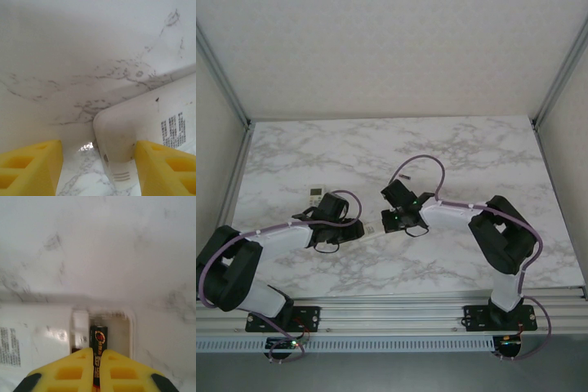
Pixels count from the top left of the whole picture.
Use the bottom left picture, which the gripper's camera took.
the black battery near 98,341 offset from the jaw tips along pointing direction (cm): 0.6
